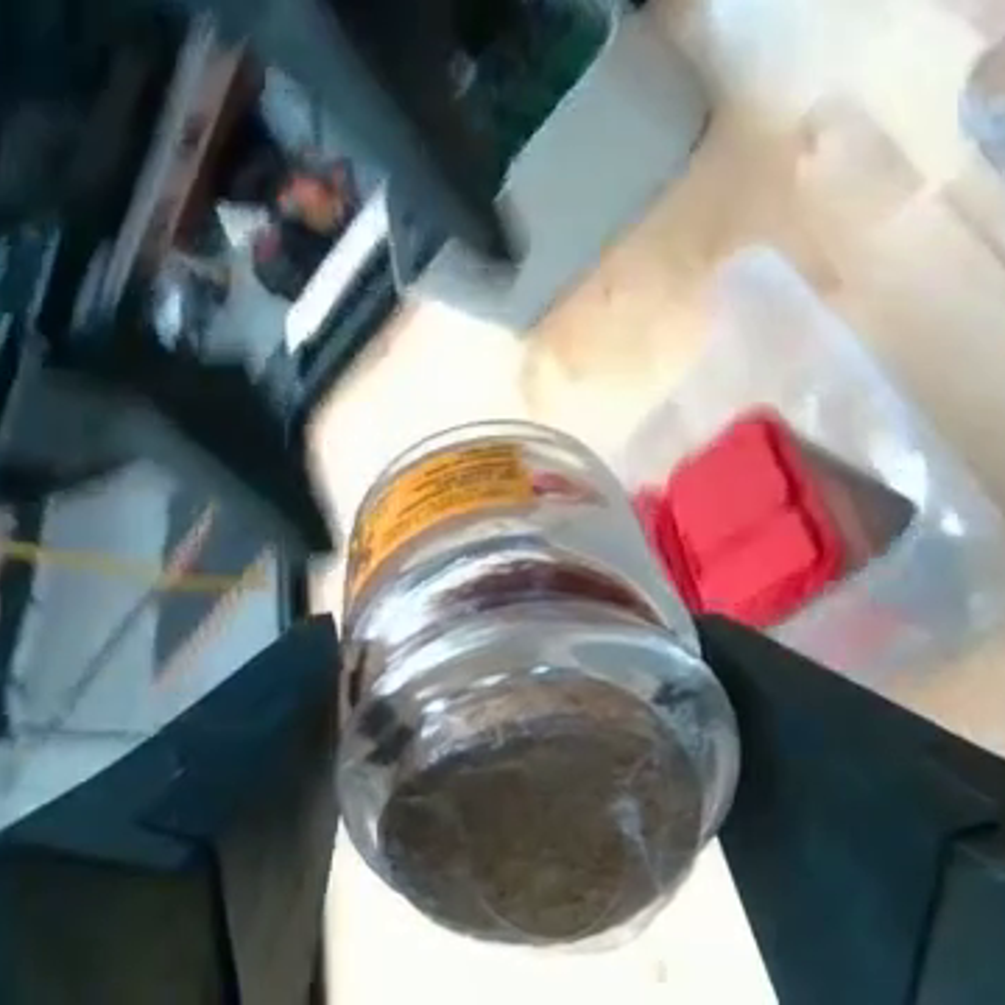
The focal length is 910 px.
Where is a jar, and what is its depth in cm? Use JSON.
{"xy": [537, 769], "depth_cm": 7.7}
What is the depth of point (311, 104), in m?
0.151
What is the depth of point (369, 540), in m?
0.106
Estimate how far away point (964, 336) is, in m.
0.332
